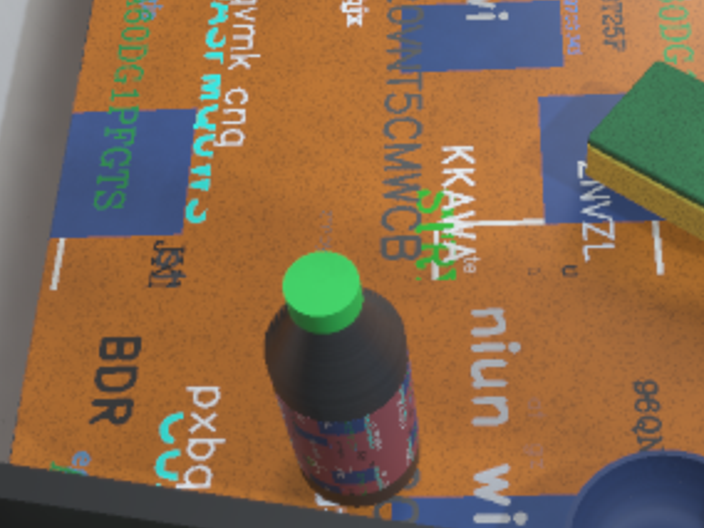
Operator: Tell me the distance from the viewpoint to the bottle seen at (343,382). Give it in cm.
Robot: 51.7
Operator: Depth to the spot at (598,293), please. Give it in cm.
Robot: 66.0
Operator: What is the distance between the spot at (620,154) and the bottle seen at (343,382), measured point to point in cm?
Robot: 23.3
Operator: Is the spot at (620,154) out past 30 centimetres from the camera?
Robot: Yes.
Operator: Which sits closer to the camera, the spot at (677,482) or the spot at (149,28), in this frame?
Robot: spot at (677,482)
